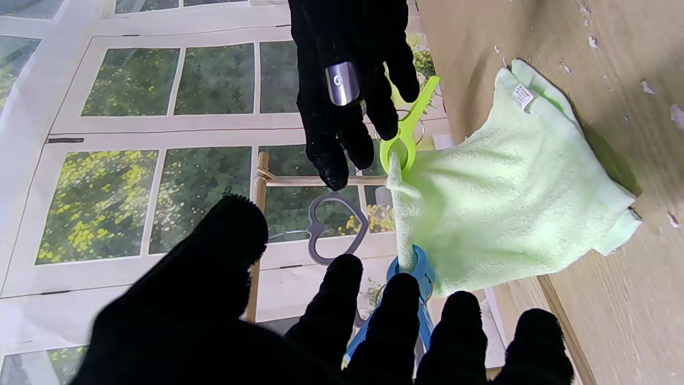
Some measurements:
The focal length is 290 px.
point (606, 169) z distance from camera - 250 millimetres
camera-to-point (641, 228) distance - 227 millimetres
depth to point (50, 77) - 651 millimetres
